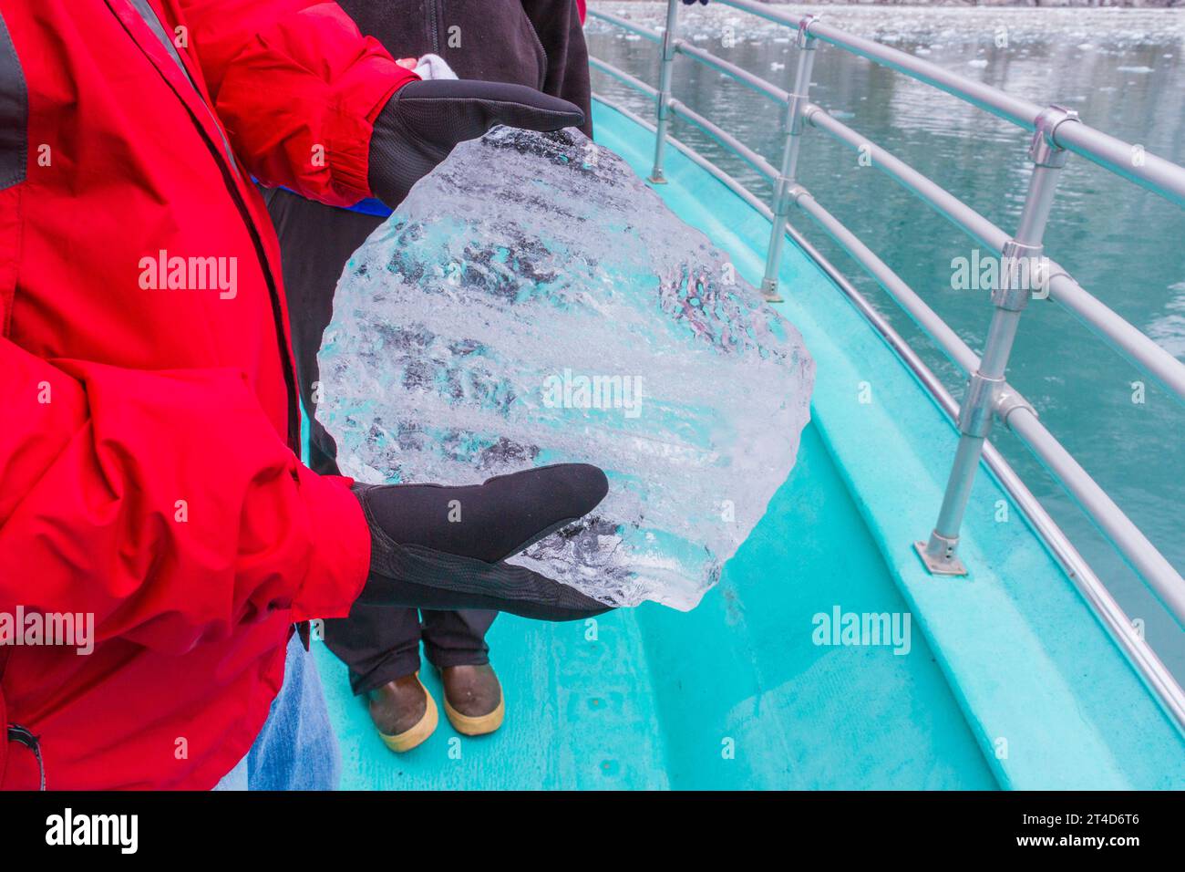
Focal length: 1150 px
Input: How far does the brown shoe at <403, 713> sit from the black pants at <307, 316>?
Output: around 0.7 m
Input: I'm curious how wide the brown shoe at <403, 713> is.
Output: around 0.1 m
